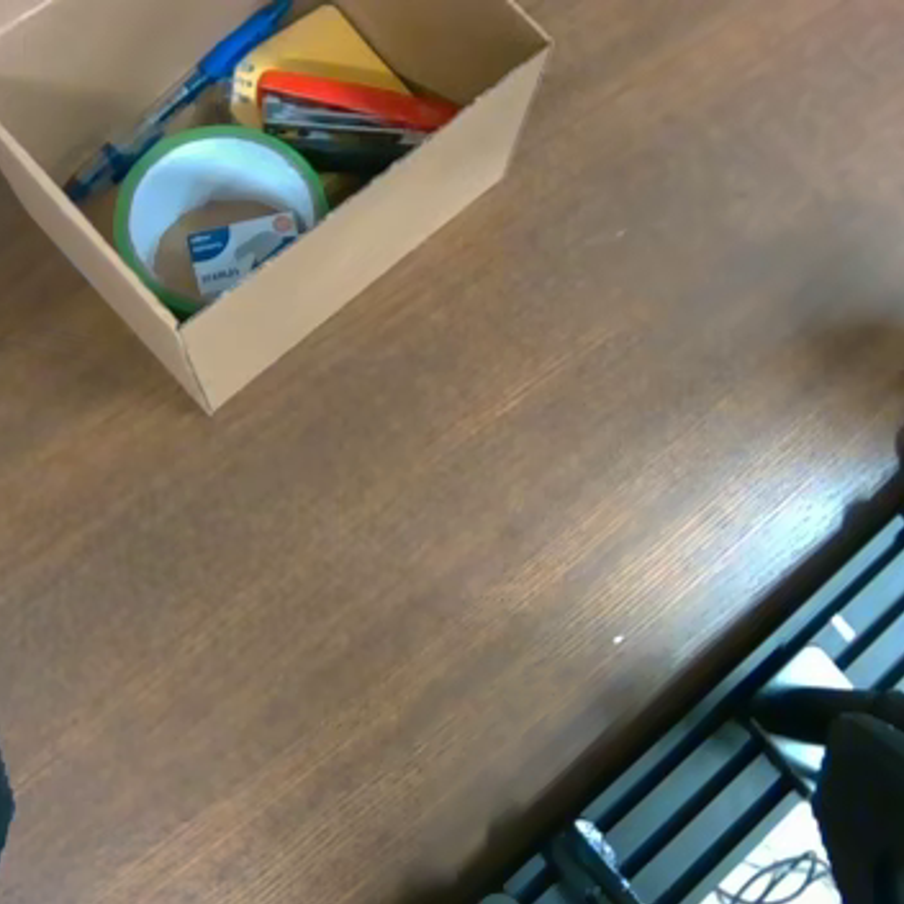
Q1. Current distance from fingertips to the yellow notepad @ (x=322, y=50) (meters)? No need to be exact. Answer in JSON.
A1. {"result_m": 0.40}

Q2. Check whether the box @ (x=57, y=65) lies right of the TCP. Answer in JSON.
A2. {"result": false}

Q3. Does the robot need to move its hand up or down, as its camera sees things, to point at the box @ (x=57, y=65)? Answer in JSON.
A3. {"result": "up"}

